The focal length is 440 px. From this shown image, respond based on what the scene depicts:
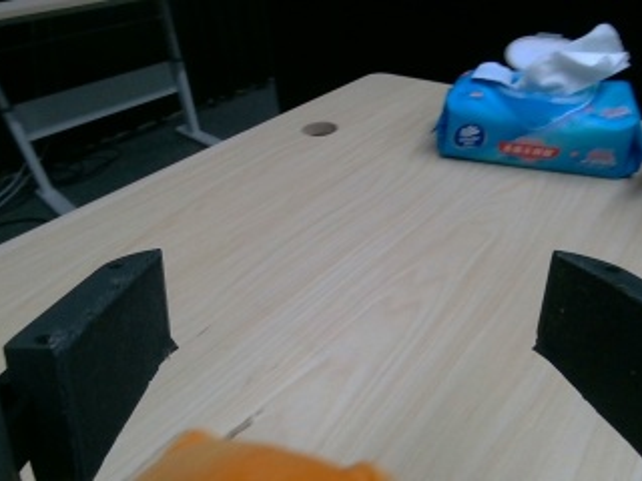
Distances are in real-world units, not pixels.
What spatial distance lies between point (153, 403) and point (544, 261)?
0.318 m

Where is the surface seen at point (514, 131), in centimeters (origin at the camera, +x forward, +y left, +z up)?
(46.0, -20.4, 11.5)

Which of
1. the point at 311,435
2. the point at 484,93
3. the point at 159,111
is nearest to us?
the point at 311,435

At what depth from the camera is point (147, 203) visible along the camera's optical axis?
47.7 cm

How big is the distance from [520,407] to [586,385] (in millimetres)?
202

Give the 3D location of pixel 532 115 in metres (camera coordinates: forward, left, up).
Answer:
(0.451, -0.219, 0.130)

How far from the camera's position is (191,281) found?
0.371 meters

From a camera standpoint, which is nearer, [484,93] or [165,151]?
[484,93]

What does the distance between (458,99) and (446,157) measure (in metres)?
0.067

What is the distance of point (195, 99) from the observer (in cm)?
256.6

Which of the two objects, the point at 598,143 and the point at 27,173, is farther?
the point at 27,173

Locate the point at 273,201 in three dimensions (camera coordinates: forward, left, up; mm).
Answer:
(462, 50, 41)

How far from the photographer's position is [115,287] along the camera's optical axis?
7.6 cm

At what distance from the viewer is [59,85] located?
80.57 inches

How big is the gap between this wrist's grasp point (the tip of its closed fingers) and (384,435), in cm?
17.8

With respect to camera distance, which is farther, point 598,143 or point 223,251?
point 598,143

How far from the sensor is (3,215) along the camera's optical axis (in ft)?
5.972

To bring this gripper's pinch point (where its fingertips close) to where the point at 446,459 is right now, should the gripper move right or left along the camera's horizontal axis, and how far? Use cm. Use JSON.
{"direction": "right", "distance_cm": 6.1}

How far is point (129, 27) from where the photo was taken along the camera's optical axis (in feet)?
7.149

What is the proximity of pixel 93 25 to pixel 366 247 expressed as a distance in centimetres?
226.8

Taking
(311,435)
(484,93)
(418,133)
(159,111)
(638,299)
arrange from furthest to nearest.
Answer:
(159,111) → (418,133) → (484,93) → (311,435) → (638,299)

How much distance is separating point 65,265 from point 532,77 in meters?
0.510

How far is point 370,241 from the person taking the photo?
0.398 metres

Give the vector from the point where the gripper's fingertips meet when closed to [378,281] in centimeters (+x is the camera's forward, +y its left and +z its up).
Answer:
(24.3, -3.8, -2.6)

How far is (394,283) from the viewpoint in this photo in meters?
0.354

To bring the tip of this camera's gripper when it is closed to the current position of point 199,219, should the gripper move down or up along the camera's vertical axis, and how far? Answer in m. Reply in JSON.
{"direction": "up", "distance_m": 0.029}

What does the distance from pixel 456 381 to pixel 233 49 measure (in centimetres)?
271.6
